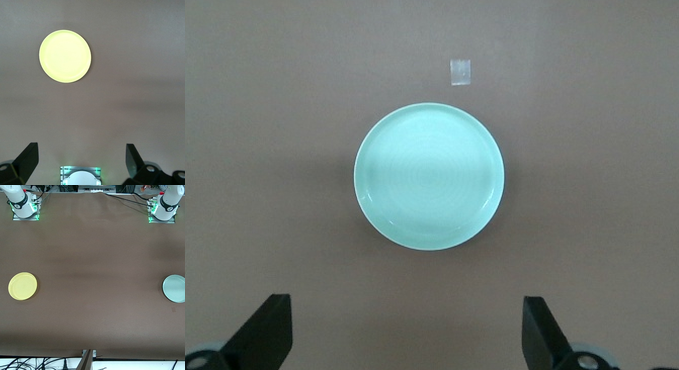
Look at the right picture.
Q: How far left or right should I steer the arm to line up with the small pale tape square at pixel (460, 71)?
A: 4.4 centimetres to the right or so.
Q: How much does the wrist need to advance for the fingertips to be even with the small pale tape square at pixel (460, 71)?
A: About 33.0 centimetres, forward only.
